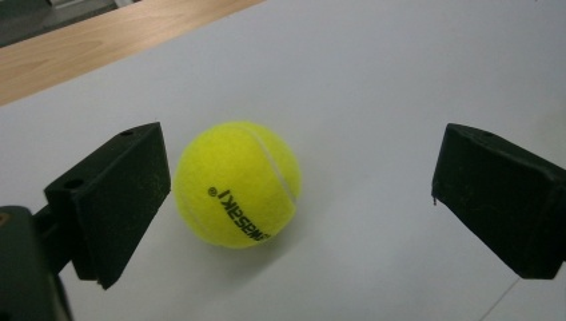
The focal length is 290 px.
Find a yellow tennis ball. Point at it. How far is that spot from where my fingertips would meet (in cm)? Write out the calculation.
Where the fingertips would meet: pixel (295, 147), depth ≈ 10.8 cm
Yellow tennis ball: pixel (236, 183), depth ≈ 12.6 cm
Ahead = object depth − fingertip depth = 12.6 − 10.8 = 1.8 cm
Right of the fingertips ≈ -2.5 cm
Down from the fingertips ≈ 1.5 cm
Distance = √(ahead² + right² + down²) = √(1.8² + (-2.5)² + 1.5²) = 3.4 cm
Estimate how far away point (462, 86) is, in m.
0.241
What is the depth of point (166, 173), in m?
0.094
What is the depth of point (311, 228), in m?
0.179
